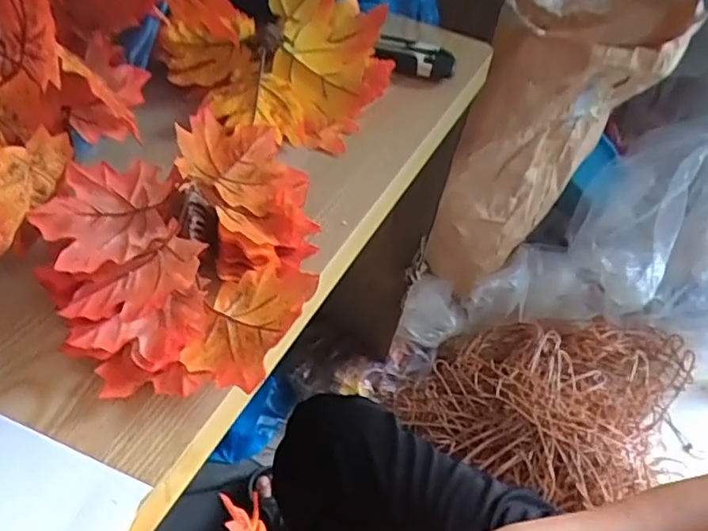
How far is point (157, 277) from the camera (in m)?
0.370
